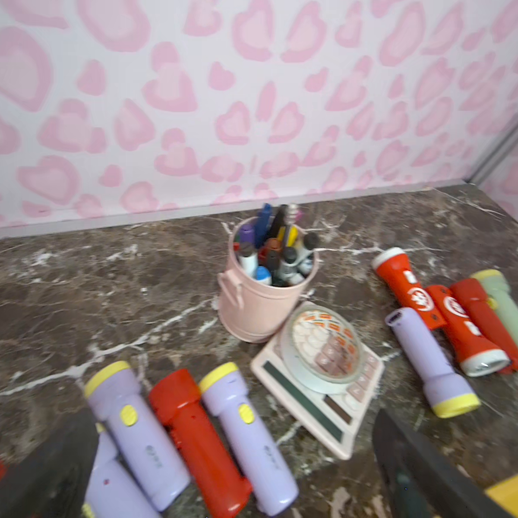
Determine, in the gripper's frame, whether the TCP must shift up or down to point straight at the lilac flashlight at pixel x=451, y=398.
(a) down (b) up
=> (a) down
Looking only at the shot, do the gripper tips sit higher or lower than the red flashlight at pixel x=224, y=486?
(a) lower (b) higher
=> (b) higher
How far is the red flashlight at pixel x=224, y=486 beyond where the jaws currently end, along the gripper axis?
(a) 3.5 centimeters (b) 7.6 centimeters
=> (b) 7.6 centimeters
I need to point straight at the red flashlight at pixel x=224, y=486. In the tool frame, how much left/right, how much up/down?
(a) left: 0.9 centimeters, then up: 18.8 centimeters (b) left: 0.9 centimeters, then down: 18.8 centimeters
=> (b) left: 0.9 centimeters, then down: 18.8 centimeters
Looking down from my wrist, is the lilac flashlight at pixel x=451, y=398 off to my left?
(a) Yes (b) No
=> (b) No
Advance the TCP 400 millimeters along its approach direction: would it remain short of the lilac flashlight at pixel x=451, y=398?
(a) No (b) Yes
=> (a) No
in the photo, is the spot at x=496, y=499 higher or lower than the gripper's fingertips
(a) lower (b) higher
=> (a) lower
